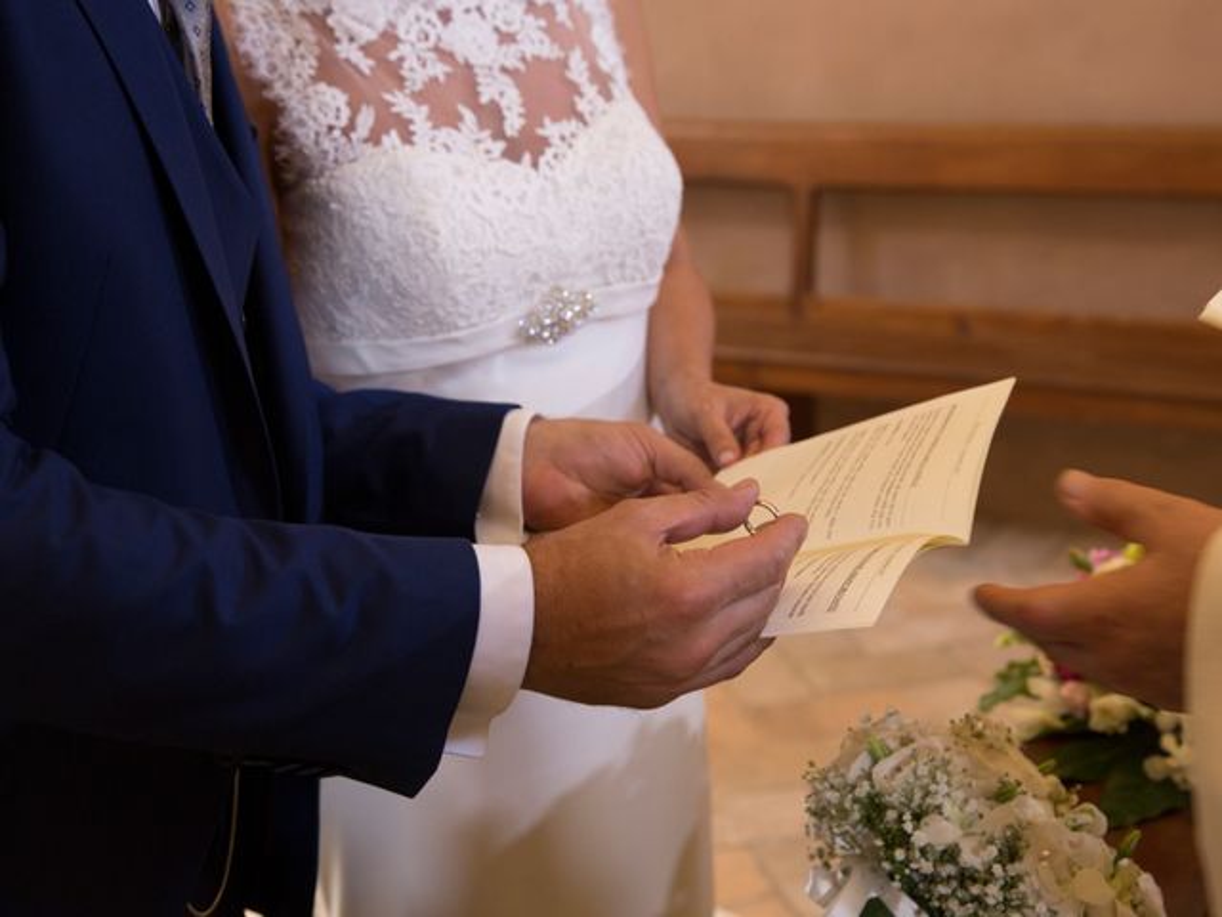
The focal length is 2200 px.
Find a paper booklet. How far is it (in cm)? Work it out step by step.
Position in the image: (871, 501)
Edges: (764, 631), (1012, 379)
Span in pixels = √((1012 - 764)² + (631 - 379)²) = 354 px
Physical span ≈ 15.1 cm
Distance from the camera = focal length × physical span / span in pixels = 2200 × 15.1 / 354 = 93.8 cm
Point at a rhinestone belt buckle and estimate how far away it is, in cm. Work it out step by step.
Position in the image: (556, 316)
Edges: (522, 335), (592, 295)
Span in pixels = √((592 - 522)² + (335 - 295)²) = 81 px
Physical span ≈ 4.6 cm
Distance from the camera = focal length × physical span / span in pixels = 2200 × 4.6 / 81 = 124.9 cm
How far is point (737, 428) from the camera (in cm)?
120.8
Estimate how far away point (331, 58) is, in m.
1.184
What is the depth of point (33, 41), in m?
0.830
